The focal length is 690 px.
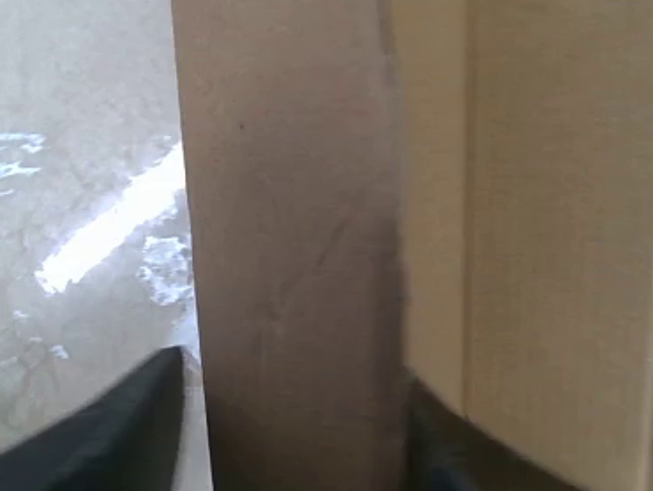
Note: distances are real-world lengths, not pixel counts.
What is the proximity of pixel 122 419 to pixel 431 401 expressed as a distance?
0.158 feet

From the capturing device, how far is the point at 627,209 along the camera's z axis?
17.5 centimetres

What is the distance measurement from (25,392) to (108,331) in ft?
0.113

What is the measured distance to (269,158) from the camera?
108 millimetres

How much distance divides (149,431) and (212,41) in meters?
0.063

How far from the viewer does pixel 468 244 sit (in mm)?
191

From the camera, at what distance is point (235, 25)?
10.8 centimetres

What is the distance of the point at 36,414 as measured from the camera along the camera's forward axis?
20.8 cm

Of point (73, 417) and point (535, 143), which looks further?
point (535, 143)

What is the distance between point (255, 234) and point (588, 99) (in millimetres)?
103

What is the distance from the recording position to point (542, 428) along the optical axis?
19.3 centimetres

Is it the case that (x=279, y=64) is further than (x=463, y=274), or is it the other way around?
(x=463, y=274)

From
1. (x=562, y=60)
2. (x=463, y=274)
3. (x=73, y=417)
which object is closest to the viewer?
(x=73, y=417)

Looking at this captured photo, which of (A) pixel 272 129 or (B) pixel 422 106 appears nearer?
(A) pixel 272 129

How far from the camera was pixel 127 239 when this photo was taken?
0.194 metres

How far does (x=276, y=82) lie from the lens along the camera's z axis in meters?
0.105

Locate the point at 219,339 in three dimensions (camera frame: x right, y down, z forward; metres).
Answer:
(-0.019, 0.017, 0.123)

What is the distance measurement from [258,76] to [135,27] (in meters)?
0.090

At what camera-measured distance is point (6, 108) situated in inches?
7.37

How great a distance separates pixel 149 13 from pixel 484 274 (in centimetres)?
11.4

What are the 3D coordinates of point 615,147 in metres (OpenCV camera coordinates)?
(0.072, -0.024, 0.172)

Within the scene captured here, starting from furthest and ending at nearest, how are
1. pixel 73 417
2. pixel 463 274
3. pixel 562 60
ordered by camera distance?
pixel 463 274 > pixel 562 60 > pixel 73 417

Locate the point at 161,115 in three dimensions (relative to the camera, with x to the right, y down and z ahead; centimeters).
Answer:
(-4.4, -3.5, 18.5)
